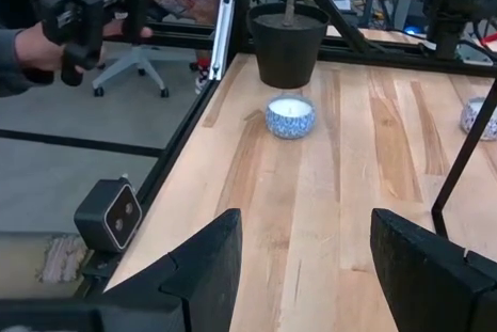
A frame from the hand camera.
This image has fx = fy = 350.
<question>Check whether the width of the small round cup at pixel [290, 111] is under 1.8 in. Write 1 for yes and 0 for no.</question>
<answer>0</answer>
